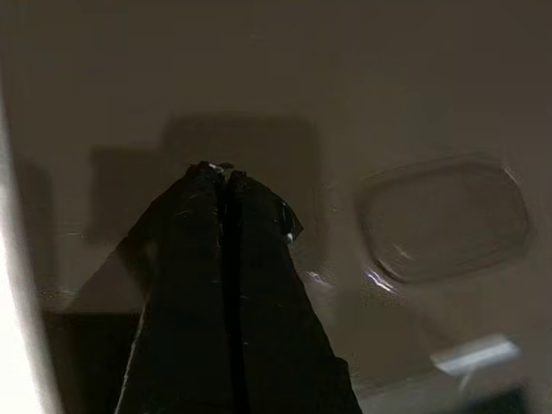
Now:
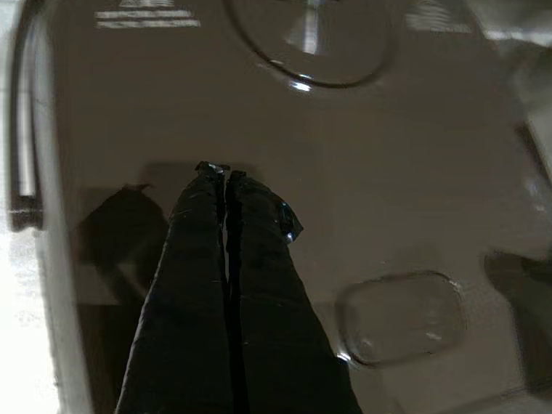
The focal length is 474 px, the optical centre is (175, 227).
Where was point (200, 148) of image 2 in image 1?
[166, 70]
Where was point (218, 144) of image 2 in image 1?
[187, 64]
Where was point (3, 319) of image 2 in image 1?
out of view
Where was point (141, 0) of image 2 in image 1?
out of view
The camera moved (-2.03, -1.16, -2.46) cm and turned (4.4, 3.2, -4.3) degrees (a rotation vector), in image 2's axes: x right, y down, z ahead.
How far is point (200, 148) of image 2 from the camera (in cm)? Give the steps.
Match in image 1: (166, 70)
Lens distortion: small
Without the rotation = (166, 70) rotated by (-4.4, -3.2, 4.3) degrees = (150, 108)
Parallax in x = 150 - 200 = -50 px
Pixels from centre = 150 - 175 = -25 px
Depth = (focal length * move right - pixels from centre * move ahead) / parallax = (474 * (-2.03) - (-25) * (-2.46)) / (-50) = (-962.22 - 61.5) / (-50) = -1023.72 / (-50) = 20.5 cm
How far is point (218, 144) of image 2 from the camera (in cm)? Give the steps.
Match in image 1: (187, 64)
Lens distortion: small
Without the rotation = (187, 64) rotated by (-4.4, -3.2, 4.3) degrees = (171, 104)
Parallax in x = 171 - 218 = -47 px
Pixels from centre = 171 - 175 = -4 px
Depth = (focal length * move right - pixels from centre * move ahead) / parallax = (474 * (-2.03) - (-4) * (-2.46)) / (-47) = (-962.22 - 9.84) / (-47) = -972.06 / (-47) = 20.7 cm
